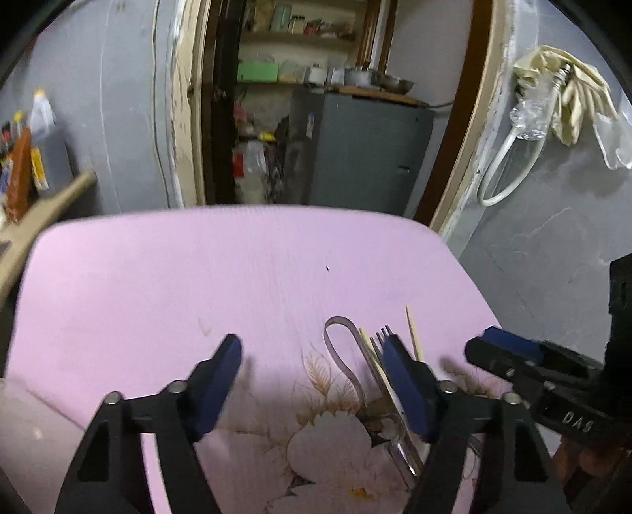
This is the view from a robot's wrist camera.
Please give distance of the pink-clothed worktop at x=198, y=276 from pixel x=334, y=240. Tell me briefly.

Estimated: 128 mm.

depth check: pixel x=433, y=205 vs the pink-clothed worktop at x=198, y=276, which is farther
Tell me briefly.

Probably pixel x=433, y=205.

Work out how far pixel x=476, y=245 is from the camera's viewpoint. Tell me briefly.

Looks like 663 mm.

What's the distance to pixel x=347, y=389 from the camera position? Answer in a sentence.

That's 145 mm.

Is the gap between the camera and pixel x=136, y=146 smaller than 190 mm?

No.

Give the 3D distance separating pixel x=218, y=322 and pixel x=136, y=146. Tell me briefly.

approx 451 mm

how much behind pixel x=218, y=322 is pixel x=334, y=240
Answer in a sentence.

The gap is 66 mm.

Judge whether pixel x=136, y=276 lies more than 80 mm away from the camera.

Yes.

